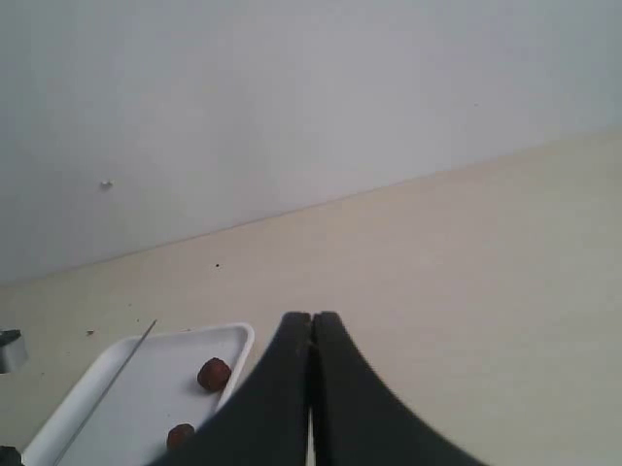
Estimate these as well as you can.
In 3D, how far are the fingertips from the tray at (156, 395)?
(A) 66.9 cm (B) 38.0 cm
B
